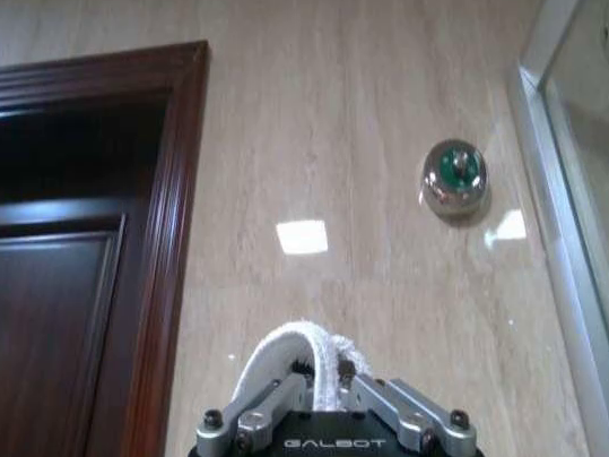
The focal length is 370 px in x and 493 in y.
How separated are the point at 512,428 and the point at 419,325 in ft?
0.440

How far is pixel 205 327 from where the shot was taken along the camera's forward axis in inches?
20.66

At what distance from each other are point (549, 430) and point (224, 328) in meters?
0.414

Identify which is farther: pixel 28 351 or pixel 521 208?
pixel 28 351

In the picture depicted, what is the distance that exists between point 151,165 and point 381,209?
1.487ft

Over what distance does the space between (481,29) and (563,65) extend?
0.557 ft

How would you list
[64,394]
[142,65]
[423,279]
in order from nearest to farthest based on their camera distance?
[423,279] < [64,394] < [142,65]

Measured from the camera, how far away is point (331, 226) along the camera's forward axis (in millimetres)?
556

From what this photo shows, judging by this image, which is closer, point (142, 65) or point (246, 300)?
point (246, 300)

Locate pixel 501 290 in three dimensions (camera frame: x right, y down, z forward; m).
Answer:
(0.260, 0.061, 0.484)

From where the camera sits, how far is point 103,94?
2.239ft

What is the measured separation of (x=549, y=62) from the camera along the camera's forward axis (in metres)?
0.535

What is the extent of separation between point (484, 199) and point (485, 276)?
0.307ft

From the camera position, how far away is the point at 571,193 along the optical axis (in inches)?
19.54

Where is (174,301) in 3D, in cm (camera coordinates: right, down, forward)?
(-19.1, 8.0, 53.4)

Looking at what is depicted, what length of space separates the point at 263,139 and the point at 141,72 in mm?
261

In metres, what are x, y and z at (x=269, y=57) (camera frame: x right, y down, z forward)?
(-0.067, -0.240, 0.697)

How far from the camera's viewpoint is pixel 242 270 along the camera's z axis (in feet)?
1.805

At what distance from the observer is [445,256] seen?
514 mm

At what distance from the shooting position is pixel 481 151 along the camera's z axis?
0.575 m

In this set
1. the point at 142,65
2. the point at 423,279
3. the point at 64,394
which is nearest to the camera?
the point at 423,279

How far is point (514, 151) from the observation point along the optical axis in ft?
1.862
